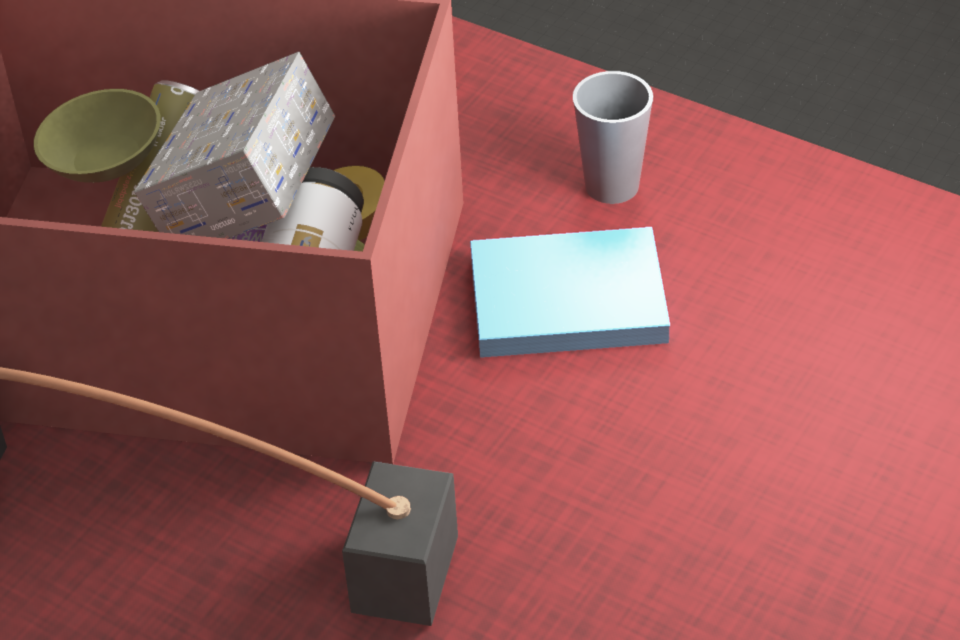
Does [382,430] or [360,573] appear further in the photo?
[382,430]

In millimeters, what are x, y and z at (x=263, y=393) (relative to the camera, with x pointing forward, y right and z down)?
(1536, -163, 55)

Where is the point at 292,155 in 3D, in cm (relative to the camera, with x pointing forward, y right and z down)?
(152.4, -14.0, -12.3)

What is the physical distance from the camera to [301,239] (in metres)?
1.501

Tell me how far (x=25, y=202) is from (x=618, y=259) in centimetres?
52.8

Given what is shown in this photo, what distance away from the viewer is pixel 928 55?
10.131 ft

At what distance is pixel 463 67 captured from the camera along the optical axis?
1908 mm

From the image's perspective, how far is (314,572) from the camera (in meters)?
1.503

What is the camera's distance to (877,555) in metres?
1.493

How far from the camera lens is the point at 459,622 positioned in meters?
1.466

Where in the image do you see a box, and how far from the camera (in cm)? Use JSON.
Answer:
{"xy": [568, 292], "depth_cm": 166.4}

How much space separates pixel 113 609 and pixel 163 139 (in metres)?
0.379

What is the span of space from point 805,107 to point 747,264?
1357 millimetres

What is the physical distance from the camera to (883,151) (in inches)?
115.75

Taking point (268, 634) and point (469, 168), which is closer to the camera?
point (268, 634)

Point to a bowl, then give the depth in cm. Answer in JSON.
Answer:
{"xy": [98, 135], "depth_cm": 163.6}

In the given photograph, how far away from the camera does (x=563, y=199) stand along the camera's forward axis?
1.775 metres

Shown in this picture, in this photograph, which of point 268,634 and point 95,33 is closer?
point 268,634

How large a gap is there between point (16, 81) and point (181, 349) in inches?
14.72
